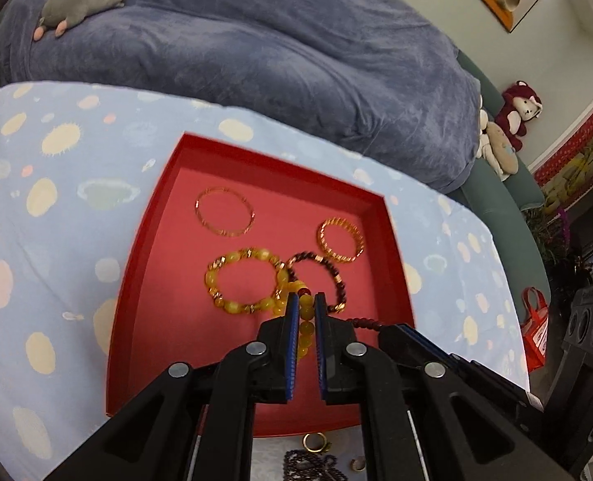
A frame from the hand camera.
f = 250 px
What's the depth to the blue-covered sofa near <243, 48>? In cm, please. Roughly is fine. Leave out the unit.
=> 60
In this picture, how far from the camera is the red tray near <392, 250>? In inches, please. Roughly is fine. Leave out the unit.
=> 10
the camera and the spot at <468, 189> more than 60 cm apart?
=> Yes
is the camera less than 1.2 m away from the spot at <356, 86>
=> Yes
